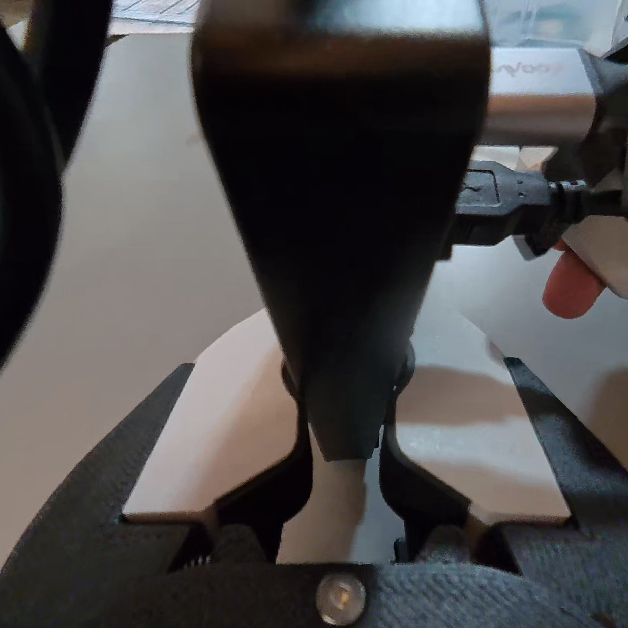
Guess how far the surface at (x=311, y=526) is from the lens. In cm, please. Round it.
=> 17cm.
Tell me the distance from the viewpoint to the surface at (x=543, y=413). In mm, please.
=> Looks like 76mm.
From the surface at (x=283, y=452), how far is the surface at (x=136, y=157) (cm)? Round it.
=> Straight line: 34cm.
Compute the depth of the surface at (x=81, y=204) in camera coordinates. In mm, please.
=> That's 316mm.
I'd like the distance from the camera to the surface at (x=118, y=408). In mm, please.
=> Looks like 212mm.
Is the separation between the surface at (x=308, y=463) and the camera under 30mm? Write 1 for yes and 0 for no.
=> 0
